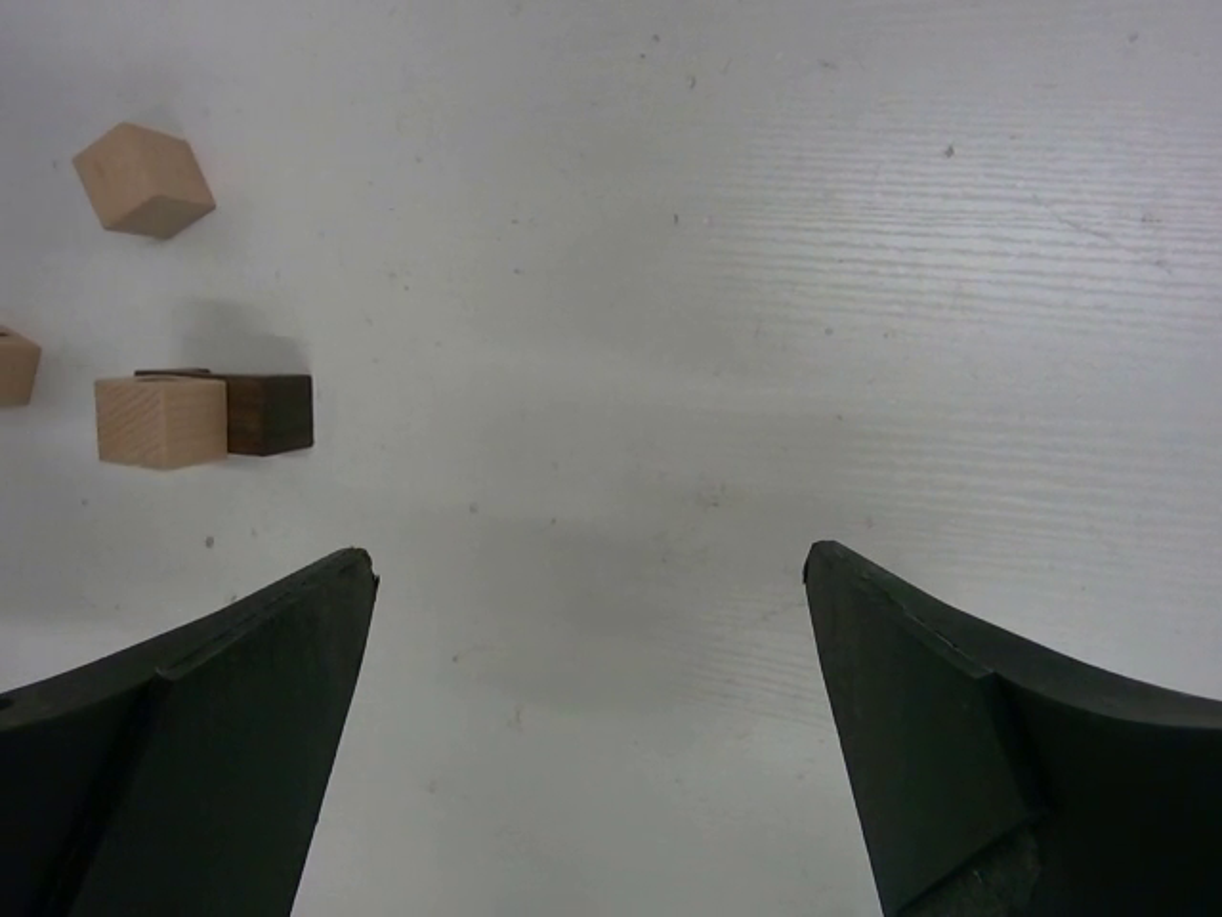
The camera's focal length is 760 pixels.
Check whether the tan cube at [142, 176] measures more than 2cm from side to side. yes
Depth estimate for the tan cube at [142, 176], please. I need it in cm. The tan cube at [142, 176] sits about 27.3cm away.
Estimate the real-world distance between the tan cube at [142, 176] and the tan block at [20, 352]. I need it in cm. roughly 11.9cm
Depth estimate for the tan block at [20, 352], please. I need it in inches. About 12.9in from the camera.
